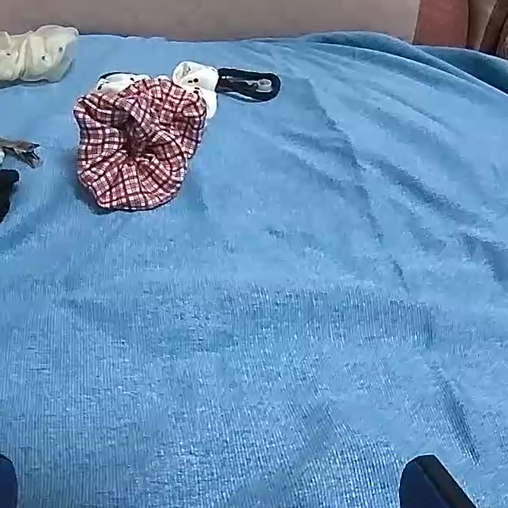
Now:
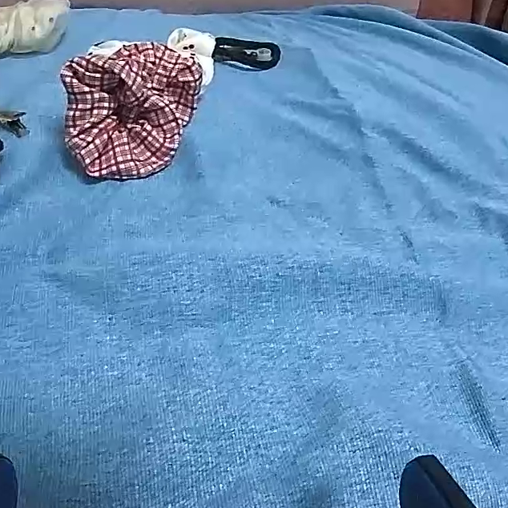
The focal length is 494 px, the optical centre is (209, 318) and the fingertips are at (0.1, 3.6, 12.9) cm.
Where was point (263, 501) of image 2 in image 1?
[262, 507]
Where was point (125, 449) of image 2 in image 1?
[138, 461]
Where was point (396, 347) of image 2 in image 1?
[385, 369]
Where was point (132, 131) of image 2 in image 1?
[141, 164]
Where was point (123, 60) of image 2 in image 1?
[133, 98]
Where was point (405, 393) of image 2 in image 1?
[392, 411]
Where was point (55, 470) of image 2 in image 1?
[77, 480]
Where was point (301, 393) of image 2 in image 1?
[297, 412]
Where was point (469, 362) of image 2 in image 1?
[453, 383]
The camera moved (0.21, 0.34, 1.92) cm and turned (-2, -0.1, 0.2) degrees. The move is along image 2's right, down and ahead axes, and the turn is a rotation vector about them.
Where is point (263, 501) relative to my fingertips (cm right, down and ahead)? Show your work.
Match in image 1: (262, 507)
Lens distortion: too large to triangulate
Depth by eye ≈ 14.9 cm
Right of the camera ≈ 1.7 cm
Down from the camera ≈ 5.8 cm
From the fingertips = (right, down, depth) - fingertips = (1.7, 5.8, 14.9) - (0.1, 3.6, 12.9) = (1.6, 2.2, 2.0) cm
Would the fingertips close on that exact spot? no
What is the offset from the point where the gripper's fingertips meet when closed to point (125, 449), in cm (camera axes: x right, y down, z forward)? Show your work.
Match in image 1: (138, 461)
Lens distortion: small
Corrected for the turn = (138, 461) rotated by (2, 0.1, -0.2) degrees = (140, 443)
Parallax in x = 140 - 125 = 15 px
Pixels from centre = 140 - 209 = -69 px
Depth = (focal length × move right - pixels from centre × move ahead) / parallax = (494 × 0.21 - (-69) × 1.92) / 15 = (103.74 - (-132.48)) / 15 = 236.22 / 15 = 15.7 cm
Right of the camera ≈ -2.8 cm
Down from the camera ≈ 4.3 cm
From the fingertips = (right, down, depth) - fingertips = (-2.8, 4.3, 15.7) - (0.1, 3.6, 12.9) = (-2.9, 0.7, 2.8) cm
Would the fingertips close on that exact spot? no
